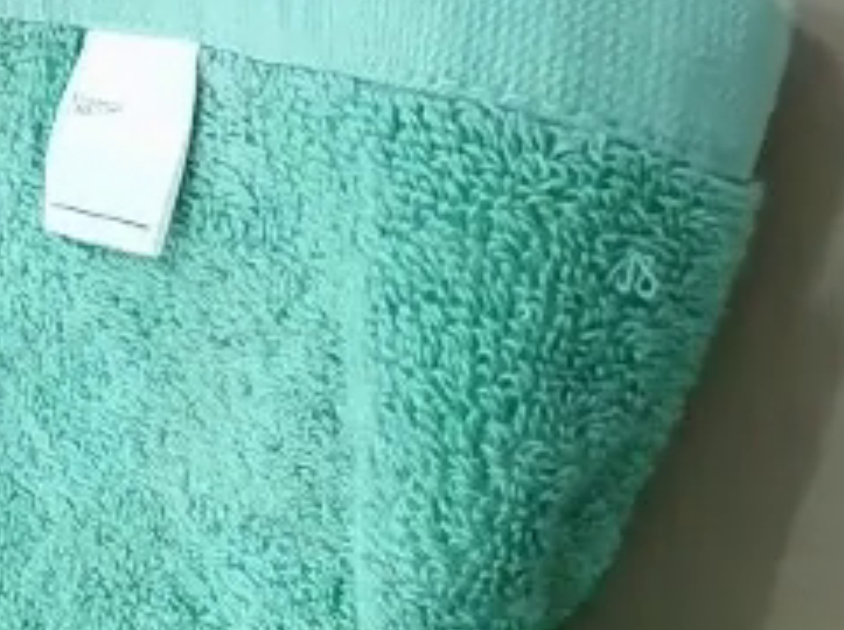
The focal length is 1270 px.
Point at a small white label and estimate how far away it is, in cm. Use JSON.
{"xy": [127, 148], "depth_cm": 16.6}
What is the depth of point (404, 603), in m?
0.126
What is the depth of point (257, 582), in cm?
16.5
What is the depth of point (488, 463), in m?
0.122
